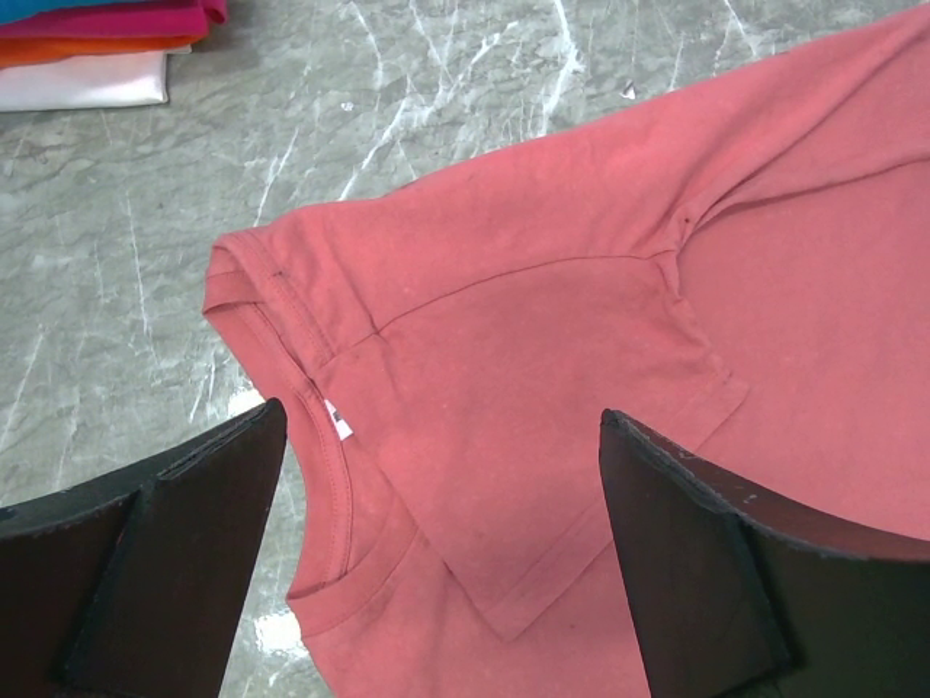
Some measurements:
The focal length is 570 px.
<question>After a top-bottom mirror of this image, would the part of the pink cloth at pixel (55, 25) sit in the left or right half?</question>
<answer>Left</answer>
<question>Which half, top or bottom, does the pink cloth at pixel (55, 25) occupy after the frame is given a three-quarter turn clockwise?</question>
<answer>Bottom</answer>
